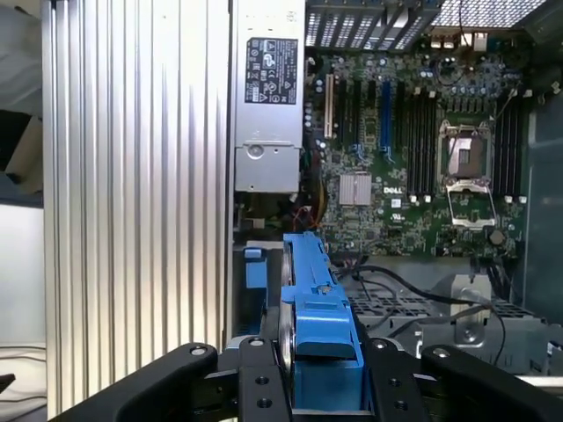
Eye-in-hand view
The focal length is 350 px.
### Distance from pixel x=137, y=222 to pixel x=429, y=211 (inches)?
I get 16.7 in.

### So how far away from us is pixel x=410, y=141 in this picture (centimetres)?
I'd estimate 48.0 cm.

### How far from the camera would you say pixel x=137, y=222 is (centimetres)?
It's about 50.6 cm away.

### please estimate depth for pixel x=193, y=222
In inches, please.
Pixel x=193, y=222 sits about 20.0 in away.

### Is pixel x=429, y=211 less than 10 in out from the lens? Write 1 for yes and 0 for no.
0

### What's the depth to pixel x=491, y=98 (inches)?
Its depth is about 18.9 in.

